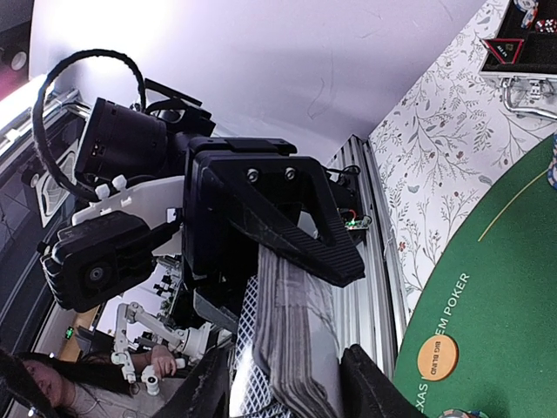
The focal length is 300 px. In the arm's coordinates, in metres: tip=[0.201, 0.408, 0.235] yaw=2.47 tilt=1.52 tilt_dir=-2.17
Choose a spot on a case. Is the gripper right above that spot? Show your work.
Case: pixel (513, 82)
Where the gripper would land: (517, 393)
Offset right in the picture ≈ 0.225 m
Offset up in the picture ≈ 0.243 m
Picture right, in the arm's axes = (cos(yaw), sin(yaw)) = (cos(2.47), sin(2.47)) = (-0.783, 0.622)
Picture up, in the arm's axes = (-sin(yaw), cos(yaw)) = (-0.622, -0.783)
Move = offset right × picture right + offset up × picture up = 0.225 × (-0.783, 0.622) + 0.243 × (-0.622, -0.783) = (-0.327, -0.050) m
New position = tip + move = (0.201, 0.408) + (-0.327, -0.050) = (-0.126, 0.358) m
Distance to move = √((-0.327)² + (-0.050)²) = 0.331 m
Lined up (within 0.02 m)? 0.331 ≥ 0.02, so no
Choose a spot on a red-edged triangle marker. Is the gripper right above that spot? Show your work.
Red-edged triangle marker: pixel (506, 50)
Where the gripper would land: (517, 393)
Offset right in the picture ≈ 0.272 m, ignoring height (the point only appears left of the landing spot because of the viewpoint)
Offset up in the picture ≈ 0.291 m
Picture right, in the arm's axes = (cos(yaw), sin(yaw)) = (cos(2.47), sin(2.47)) = (-0.783, 0.622)
Picture up, in the arm's axes = (-sin(yaw), cos(yaw)) = (-0.622, -0.783)
Move = offset right × picture right + offset up × picture up = 0.272 × (-0.783, 0.622) + 0.291 × (-0.622, -0.783) = (-0.394, -0.059) m
New position = tip + move = (0.201, 0.408) + (-0.394, -0.059) = (-0.193, 0.349) m
Distance to move = √((-0.394)² + (-0.059)²) = 0.398 m
Lined up (within 0.02 m)? 0.398 ≥ 0.02, so no
